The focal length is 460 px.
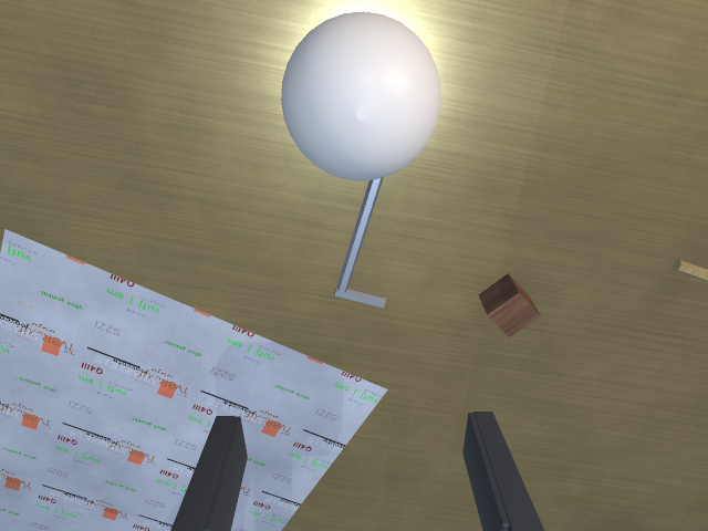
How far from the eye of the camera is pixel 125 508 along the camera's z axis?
0.319m

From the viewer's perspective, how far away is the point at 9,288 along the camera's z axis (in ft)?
0.775

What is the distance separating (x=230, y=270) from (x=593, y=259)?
0.581 feet

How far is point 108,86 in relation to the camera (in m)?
0.190

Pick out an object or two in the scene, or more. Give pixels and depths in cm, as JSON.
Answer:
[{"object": "cube", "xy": [509, 305], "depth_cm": 21.6}, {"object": "ball", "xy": [361, 95], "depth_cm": 13.8}, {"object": "hex key", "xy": [356, 249], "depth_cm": 21.8}]

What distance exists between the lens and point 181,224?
21.9cm

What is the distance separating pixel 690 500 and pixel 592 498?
0.214 ft

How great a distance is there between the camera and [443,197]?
0.692 ft

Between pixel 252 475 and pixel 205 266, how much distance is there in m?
0.154

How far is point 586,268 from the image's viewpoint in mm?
227

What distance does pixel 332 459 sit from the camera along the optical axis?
0.293m

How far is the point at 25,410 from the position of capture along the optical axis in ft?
0.908

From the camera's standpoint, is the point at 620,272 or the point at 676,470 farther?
the point at 676,470

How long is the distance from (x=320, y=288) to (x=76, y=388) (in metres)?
0.158

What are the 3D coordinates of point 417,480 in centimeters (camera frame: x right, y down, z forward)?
(4.1, 14.0, 30.2)

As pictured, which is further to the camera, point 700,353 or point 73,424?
point 73,424

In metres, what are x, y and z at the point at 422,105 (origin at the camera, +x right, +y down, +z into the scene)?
(0.021, -0.050, 0.146)

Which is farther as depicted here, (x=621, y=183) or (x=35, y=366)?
(x=35, y=366)
